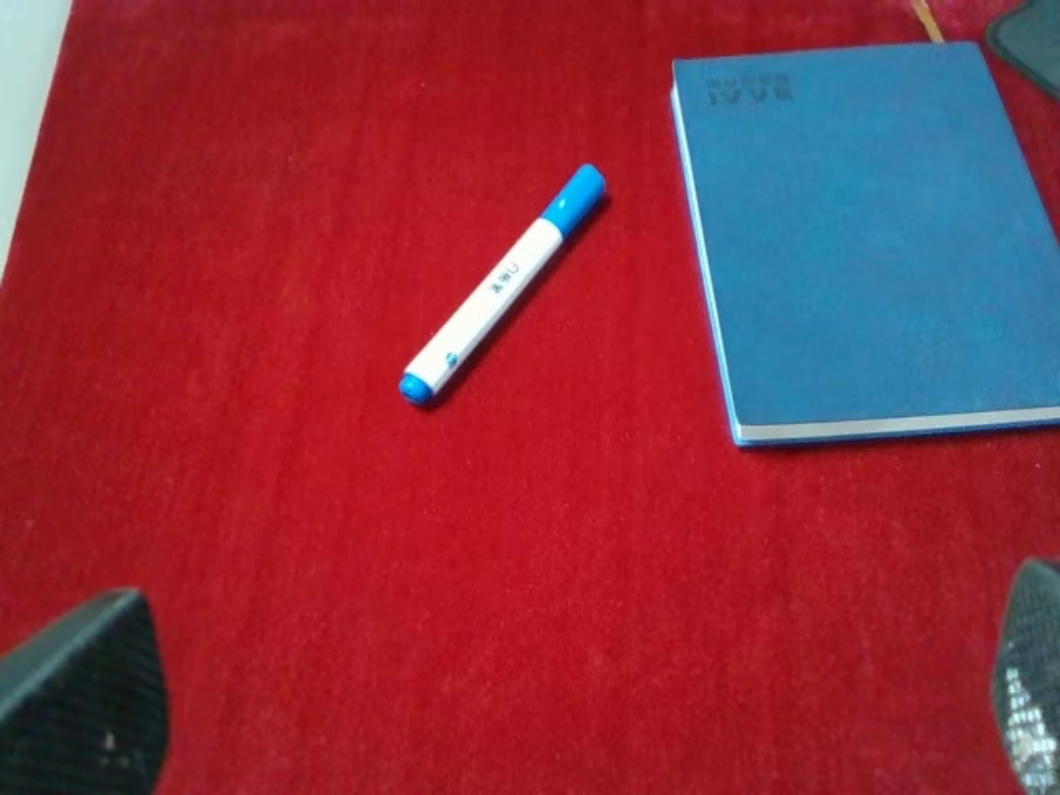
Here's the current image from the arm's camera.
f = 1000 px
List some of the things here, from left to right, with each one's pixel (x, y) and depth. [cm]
- blue and white marker: [433, 366], 41.6 cm
- blue notebook: [880, 252], 43.8 cm

